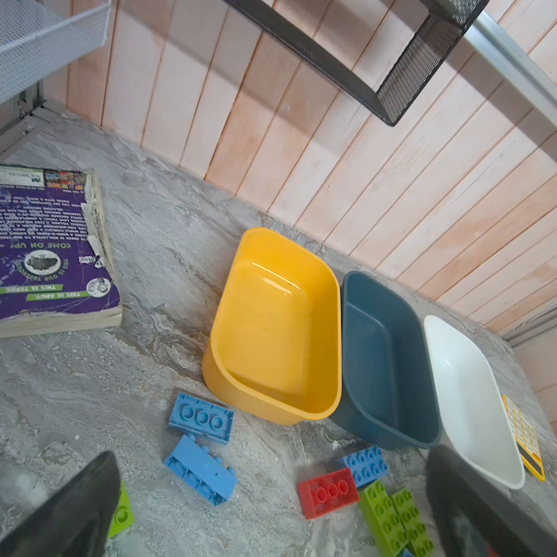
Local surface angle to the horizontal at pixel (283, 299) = 3 deg
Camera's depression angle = 40 deg
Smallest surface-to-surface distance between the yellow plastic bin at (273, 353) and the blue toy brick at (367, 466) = 6cm
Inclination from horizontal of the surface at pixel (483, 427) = 87 deg
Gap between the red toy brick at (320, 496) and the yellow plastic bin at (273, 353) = 5cm
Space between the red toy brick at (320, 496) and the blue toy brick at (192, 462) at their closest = 8cm
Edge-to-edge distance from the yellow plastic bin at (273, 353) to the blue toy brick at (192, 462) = 5cm
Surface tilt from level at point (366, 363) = 1 deg
